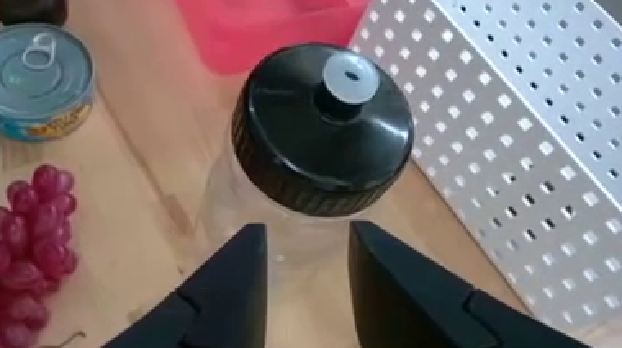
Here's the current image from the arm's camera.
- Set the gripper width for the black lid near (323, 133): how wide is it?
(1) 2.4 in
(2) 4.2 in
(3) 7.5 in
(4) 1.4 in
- 1
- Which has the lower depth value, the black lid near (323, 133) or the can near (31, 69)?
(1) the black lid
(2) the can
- 1
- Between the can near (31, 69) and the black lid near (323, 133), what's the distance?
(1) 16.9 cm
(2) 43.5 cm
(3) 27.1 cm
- 3
